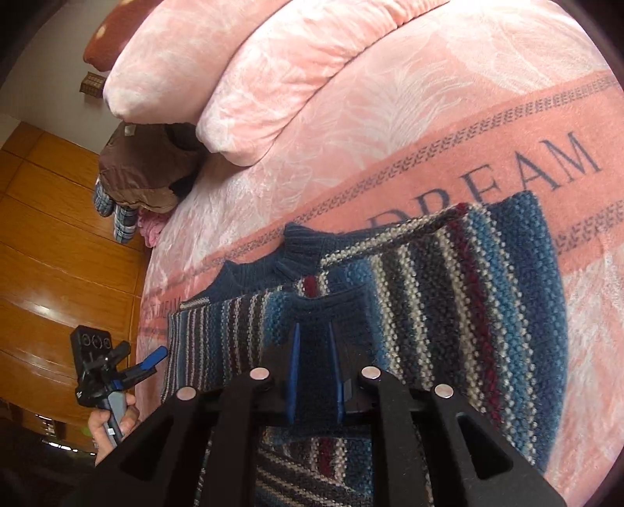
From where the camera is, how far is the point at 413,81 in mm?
193

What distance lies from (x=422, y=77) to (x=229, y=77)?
275 millimetres

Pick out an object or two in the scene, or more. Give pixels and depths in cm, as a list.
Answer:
- folded pink quilt [234, 70]: 25.9 cm

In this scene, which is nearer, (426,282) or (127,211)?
(426,282)

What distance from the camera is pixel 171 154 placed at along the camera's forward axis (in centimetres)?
55.9

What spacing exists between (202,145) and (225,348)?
625mm

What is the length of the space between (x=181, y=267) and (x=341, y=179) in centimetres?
40.6

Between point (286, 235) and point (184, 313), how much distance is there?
0.21m

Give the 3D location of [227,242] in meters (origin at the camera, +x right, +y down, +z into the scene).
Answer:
(-0.126, -0.036, 0.340)

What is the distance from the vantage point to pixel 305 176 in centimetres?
26.6

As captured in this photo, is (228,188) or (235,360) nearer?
(235,360)

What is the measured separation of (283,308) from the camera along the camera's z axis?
0.604 ft

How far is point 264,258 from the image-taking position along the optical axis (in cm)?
26.1

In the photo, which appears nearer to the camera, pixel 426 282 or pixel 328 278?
pixel 426 282

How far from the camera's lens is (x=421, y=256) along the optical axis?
0.13m

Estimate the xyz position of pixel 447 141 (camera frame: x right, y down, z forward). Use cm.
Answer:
(11.0, -10.1, 15.3)

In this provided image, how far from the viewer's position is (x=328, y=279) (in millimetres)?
170

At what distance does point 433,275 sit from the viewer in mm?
119
